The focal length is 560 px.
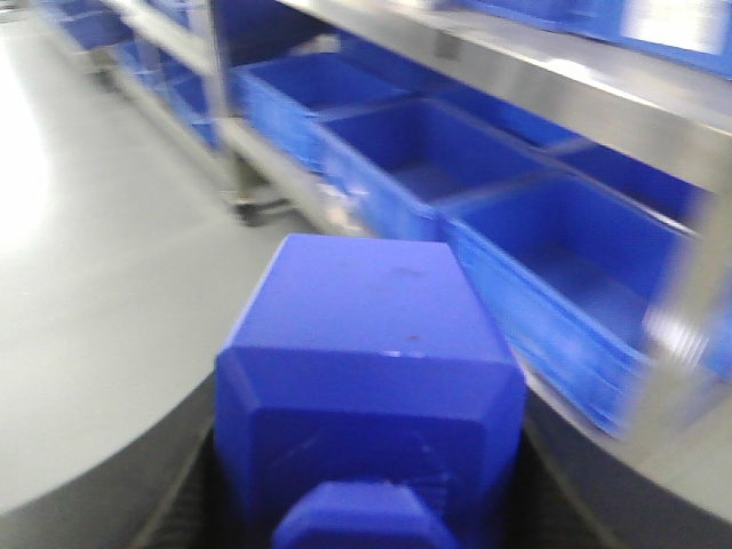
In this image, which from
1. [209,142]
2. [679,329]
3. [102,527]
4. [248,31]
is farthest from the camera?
[209,142]

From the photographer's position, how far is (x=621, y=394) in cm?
78.1

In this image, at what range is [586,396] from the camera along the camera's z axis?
0.842 meters

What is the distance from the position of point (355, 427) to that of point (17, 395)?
1.599 meters

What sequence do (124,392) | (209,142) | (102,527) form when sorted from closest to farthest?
(102,527) → (124,392) → (209,142)

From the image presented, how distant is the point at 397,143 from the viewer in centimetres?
147.8

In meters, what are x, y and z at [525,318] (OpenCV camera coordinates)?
(0.253, 0.098, 0.903)

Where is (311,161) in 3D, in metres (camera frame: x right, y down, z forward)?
(-0.135, -0.235, 1.399)

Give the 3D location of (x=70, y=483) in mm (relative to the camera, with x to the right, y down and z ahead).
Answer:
(-45, 34, 87)

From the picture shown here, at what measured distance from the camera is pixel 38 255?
1855 millimetres

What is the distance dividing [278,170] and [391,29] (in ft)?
2.297

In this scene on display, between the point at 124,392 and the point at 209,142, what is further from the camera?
the point at 209,142

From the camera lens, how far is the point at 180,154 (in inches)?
93.63

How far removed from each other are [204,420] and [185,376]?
1437mm

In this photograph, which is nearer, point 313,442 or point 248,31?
point 313,442

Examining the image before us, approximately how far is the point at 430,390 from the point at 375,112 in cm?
137.4

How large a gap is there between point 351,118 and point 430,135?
222mm

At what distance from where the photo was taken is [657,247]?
1.009 m

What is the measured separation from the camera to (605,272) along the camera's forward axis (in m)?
1.119

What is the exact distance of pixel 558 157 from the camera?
1179 millimetres

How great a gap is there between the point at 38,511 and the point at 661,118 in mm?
577

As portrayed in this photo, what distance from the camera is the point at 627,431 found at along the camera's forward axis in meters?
0.710

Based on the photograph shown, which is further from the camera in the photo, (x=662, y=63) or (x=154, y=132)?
(x=154, y=132)
